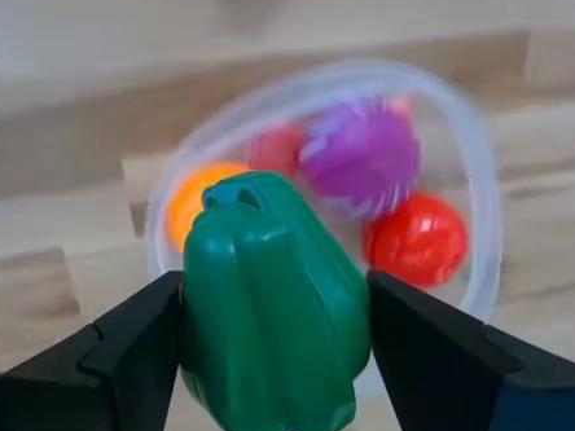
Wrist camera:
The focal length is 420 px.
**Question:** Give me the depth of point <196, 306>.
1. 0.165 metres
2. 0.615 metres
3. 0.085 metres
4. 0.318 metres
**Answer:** 3

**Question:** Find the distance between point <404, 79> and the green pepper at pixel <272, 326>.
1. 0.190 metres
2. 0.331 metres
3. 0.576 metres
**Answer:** 1

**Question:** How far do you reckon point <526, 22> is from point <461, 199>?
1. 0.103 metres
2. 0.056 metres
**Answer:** 1

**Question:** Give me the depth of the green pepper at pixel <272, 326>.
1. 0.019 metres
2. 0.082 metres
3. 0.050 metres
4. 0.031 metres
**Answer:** 2

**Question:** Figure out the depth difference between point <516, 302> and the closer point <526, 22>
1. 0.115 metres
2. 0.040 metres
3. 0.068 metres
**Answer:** 3

